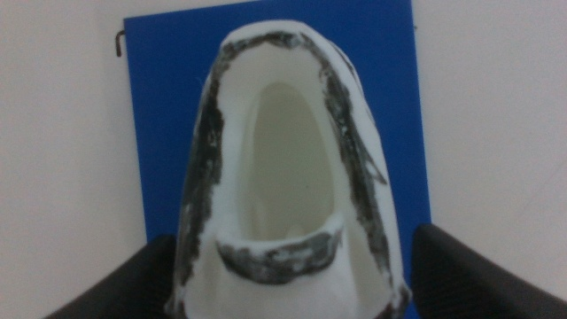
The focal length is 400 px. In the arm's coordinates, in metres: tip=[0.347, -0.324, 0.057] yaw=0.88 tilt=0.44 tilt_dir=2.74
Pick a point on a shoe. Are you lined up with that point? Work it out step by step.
Shoe: pixel (283, 168)
Where the gripper would land: (296, 264)
Offset right in the picture ≈ -0.003 m
Offset up in the picture ≈ 0.029 m
Picture right, in the arm's axes = (cos(yaw), sin(yaw)) = (cos(0.88), sin(0.88)) = (0.637, 0.771)
Picture up, in the arm's axes = (-sin(yaw), cos(yaw)) = (-0.771, 0.637)
Move = offset right * picture right + offset up * picture up = -0.003 * (0.637, 0.771) + 0.029 * (-0.771, 0.637) = (-0.024, 0.016) m
New position = tip + move = (0.347, -0.324) + (-0.024, 0.016) = (0.323, -0.308) m
Length of the move = sqrt((-0.024)^2 + 0.016^2) = 0.029 m
Lined up (within 0.02 m)? 0.029 >= 0.02, so no
